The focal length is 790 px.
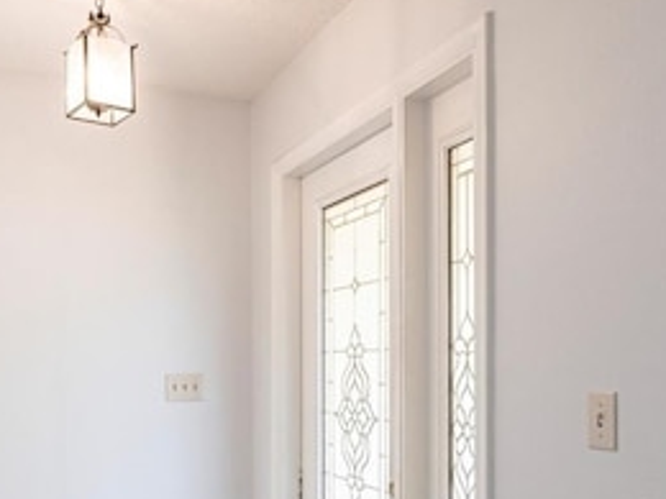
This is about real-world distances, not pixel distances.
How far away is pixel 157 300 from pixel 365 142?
45.4 inches

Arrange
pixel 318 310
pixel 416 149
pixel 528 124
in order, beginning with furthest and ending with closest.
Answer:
pixel 318 310 → pixel 416 149 → pixel 528 124

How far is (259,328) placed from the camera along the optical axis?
342cm

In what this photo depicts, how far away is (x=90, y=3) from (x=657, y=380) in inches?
83.0

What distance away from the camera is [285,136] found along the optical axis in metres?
3.26

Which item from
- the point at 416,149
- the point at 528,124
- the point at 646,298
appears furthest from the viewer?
the point at 416,149

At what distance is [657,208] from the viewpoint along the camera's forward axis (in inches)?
59.4

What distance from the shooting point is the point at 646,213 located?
5.02ft

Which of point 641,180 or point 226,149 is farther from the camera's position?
point 226,149

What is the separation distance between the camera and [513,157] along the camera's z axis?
1.89m

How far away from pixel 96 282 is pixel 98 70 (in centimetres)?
115

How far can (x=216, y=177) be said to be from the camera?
352cm

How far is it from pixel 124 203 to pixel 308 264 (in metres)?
0.83

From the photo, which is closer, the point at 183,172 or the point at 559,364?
the point at 559,364

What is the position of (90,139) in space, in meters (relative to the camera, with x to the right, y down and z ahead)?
(-1.03, -0.45, 3.30)

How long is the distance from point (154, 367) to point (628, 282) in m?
2.22

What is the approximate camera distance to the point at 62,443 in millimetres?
3073

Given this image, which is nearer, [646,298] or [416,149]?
[646,298]

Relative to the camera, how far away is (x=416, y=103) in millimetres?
2394

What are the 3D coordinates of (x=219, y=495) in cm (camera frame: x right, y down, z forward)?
(-51, 109, 334)

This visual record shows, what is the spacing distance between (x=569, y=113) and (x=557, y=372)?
0.54 meters

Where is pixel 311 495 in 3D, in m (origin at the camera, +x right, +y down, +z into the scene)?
(-0.09, 1.00, 3.12)

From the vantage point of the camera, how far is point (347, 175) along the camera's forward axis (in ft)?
9.63
